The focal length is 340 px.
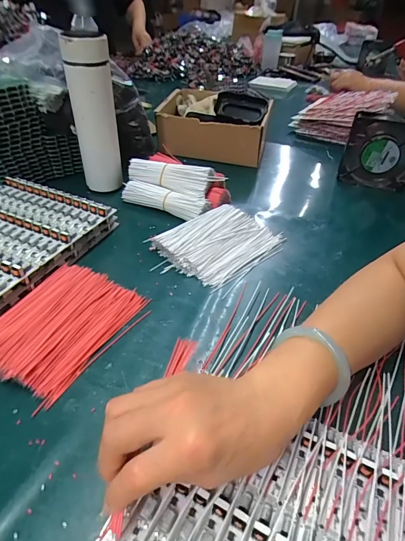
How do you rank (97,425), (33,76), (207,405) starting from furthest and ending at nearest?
(33,76), (97,425), (207,405)

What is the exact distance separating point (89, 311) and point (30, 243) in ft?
0.404

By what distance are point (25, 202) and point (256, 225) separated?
0.338m

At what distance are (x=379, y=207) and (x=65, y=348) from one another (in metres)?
0.607

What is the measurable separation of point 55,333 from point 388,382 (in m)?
0.327

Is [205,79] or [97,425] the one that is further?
[205,79]

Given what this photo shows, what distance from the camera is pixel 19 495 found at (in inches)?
9.64

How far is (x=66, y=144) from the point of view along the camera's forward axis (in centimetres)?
56.3

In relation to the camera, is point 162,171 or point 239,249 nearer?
point 239,249

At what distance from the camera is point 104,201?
0.566 metres

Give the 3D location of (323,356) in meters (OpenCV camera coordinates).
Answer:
(0.096, 0.069, 0.269)

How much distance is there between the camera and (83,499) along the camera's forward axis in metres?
0.247

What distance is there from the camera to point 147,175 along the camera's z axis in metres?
0.560

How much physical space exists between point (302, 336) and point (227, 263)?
0.600ft

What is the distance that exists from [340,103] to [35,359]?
828 millimetres

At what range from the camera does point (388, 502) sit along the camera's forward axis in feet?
0.796

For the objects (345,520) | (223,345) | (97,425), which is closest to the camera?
(345,520)

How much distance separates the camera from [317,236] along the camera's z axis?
1.698 feet

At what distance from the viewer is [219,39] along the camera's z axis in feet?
6.191

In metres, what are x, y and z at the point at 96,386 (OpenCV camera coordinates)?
(-0.098, 0.107, 0.311)

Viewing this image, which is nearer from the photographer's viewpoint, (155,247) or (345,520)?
(345,520)

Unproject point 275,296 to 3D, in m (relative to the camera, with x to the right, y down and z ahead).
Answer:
(0.089, 0.032, 0.414)

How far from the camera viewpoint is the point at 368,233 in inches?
27.69
